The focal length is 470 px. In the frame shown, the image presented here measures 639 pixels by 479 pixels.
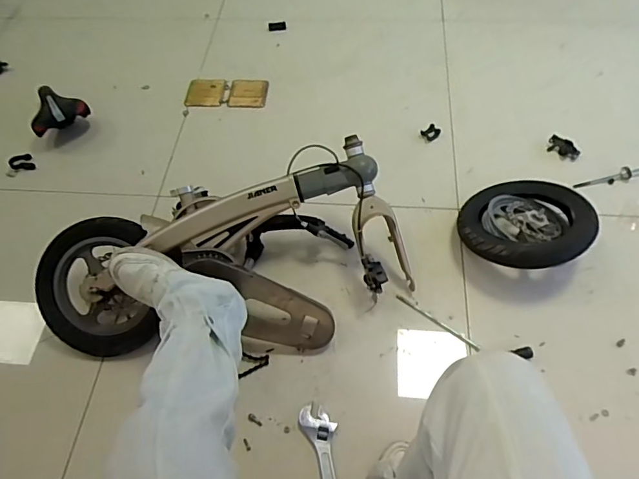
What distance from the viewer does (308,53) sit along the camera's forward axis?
1.527 metres

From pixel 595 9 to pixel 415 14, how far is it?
60.5cm

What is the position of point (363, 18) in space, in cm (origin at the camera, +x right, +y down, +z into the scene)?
(14.9, -75.4, 160.0)

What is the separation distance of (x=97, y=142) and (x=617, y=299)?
1.476m

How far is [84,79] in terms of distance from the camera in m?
1.617

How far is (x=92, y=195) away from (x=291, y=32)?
2.806ft

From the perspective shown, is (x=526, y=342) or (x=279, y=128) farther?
(x=279, y=128)

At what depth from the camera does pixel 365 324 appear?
103.7cm

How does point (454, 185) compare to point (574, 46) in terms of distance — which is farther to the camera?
point (574, 46)

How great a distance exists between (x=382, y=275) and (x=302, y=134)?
49.5 cm

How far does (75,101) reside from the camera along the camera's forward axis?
56.47 inches

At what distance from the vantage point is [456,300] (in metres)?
1.054

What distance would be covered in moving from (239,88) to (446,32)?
71.7 cm

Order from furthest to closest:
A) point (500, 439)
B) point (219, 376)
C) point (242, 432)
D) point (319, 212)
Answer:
point (319, 212) > point (242, 432) > point (219, 376) > point (500, 439)

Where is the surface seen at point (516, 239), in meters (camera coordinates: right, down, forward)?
(0.444, -0.001, 1.059)

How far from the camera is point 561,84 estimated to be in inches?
54.95

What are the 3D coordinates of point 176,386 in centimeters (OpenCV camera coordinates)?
(-16.9, 17.4, 55.5)

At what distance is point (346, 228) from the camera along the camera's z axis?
45.19 inches

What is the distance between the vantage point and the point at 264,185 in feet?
3.315

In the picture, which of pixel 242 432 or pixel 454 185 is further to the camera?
pixel 454 185

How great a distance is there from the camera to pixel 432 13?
5.344ft

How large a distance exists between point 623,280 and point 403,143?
62.1 centimetres

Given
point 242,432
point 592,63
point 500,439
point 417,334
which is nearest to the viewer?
point 500,439
